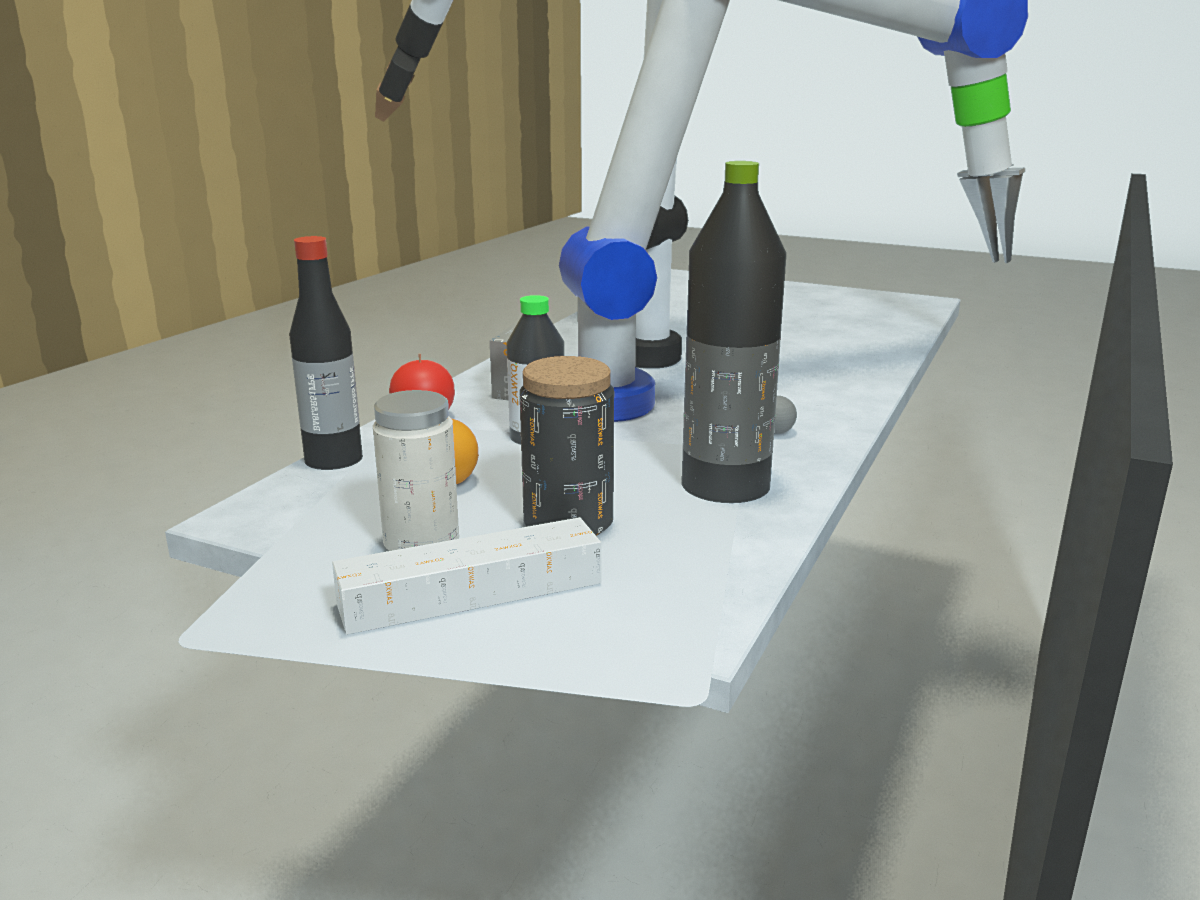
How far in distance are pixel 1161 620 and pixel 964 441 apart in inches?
34.99

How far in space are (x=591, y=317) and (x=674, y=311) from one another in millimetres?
489

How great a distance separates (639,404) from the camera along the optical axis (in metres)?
1.19

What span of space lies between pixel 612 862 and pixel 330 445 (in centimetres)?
71.1

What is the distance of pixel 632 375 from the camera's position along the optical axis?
3.968ft

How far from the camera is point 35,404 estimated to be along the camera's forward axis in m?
3.02

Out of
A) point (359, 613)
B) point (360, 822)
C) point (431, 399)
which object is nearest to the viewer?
point (359, 613)

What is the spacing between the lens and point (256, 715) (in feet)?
5.50

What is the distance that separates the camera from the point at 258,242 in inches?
154.55

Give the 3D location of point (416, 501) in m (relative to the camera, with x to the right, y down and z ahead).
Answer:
(-0.153, 0.043, 0.861)

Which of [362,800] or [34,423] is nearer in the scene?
[362,800]

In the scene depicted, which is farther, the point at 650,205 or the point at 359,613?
the point at 650,205

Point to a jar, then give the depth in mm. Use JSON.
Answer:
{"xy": [415, 469], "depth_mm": 850}

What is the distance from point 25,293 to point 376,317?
1.17 meters

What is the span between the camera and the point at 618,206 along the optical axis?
3.688ft

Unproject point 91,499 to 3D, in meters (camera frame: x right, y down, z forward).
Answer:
(-1.193, 0.116, 2.427)

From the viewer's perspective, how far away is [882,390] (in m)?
1.29

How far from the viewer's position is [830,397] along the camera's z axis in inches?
49.85
